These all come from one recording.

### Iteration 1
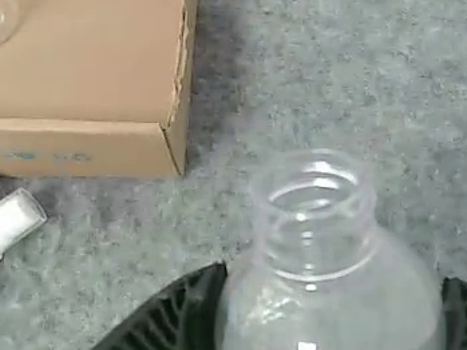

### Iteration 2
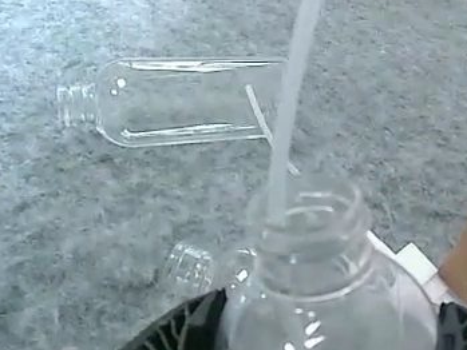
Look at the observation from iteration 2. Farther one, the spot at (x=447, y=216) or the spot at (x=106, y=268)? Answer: the spot at (x=447, y=216)
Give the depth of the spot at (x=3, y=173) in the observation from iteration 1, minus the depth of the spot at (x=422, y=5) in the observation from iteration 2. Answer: -19.2 centimeters
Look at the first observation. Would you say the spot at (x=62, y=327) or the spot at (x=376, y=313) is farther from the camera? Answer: the spot at (x=62, y=327)
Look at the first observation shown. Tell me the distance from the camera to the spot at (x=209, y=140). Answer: 29.6 centimeters
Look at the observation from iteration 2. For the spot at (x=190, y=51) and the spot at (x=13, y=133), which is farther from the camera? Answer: the spot at (x=190, y=51)
